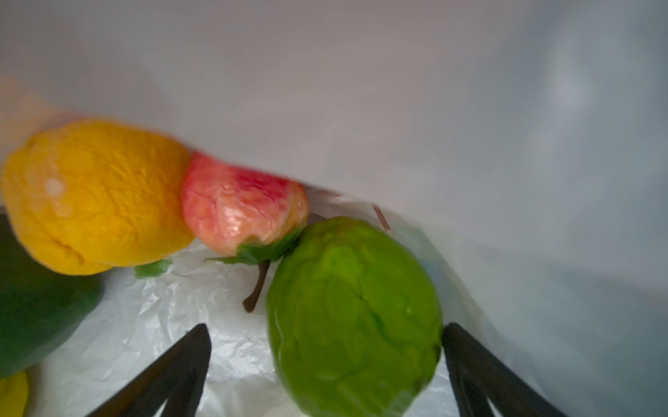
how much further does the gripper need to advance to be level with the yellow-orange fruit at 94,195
around 1.3 cm

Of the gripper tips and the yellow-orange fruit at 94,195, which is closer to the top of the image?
the yellow-orange fruit at 94,195

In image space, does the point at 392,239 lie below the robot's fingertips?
no

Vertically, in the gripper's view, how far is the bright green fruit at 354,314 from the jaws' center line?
up by 1.8 cm

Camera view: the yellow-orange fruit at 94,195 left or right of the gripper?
left

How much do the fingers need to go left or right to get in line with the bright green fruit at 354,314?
right by 0.9 cm

